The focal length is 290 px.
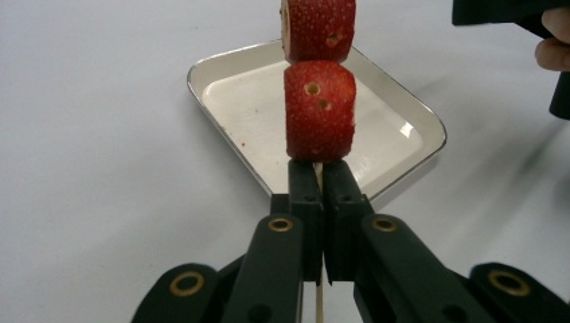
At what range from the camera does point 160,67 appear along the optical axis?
8.89 inches

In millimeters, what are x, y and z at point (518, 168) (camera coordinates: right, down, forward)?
(185, 6, 230)

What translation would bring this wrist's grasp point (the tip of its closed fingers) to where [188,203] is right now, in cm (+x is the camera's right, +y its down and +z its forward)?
(-6.3, 1.6, 4.9)

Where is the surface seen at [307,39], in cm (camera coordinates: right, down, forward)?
(0.6, -3.5, 8.3)

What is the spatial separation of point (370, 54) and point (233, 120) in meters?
0.17

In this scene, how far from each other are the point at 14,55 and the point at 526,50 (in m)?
0.53

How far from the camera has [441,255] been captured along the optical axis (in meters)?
0.17

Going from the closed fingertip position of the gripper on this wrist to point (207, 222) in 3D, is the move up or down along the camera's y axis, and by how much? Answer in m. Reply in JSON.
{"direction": "down", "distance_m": 0.026}

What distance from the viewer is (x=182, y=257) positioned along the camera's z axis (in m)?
0.14

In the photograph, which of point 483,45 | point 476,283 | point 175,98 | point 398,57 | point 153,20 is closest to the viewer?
point 476,283

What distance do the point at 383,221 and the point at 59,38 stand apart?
27.5 cm

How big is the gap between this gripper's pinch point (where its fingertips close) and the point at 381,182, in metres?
0.10

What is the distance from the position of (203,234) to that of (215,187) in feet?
0.10

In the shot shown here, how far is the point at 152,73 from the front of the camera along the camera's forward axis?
220 millimetres

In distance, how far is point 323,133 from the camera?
8.5cm

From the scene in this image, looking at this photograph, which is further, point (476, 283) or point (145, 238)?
point (145, 238)

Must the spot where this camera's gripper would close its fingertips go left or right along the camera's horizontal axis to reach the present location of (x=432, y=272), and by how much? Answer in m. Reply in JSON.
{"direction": "right", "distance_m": 0.017}

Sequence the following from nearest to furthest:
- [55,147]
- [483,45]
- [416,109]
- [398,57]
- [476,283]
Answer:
[476,283] → [55,147] → [416,109] → [398,57] → [483,45]

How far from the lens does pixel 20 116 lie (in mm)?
177

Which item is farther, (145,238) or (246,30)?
(246,30)

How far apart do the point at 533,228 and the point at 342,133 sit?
19.6 cm

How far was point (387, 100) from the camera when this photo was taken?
0.799 ft

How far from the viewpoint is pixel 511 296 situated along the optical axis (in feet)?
0.17

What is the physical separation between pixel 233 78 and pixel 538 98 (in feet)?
1.02

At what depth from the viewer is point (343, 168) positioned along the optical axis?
93mm

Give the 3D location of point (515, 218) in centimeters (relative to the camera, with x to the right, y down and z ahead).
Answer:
(15.8, 3.9, 19.9)
